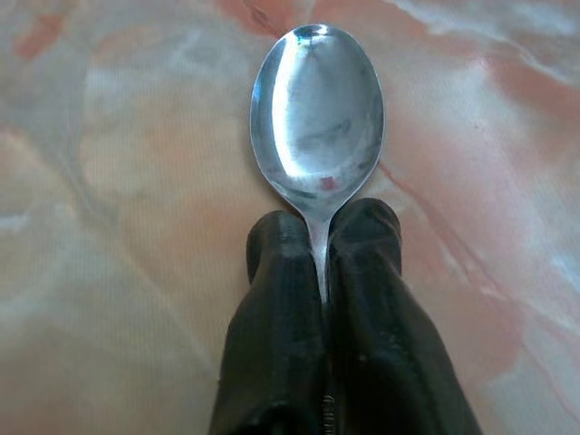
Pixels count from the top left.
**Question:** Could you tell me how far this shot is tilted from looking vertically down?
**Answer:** ~23 deg

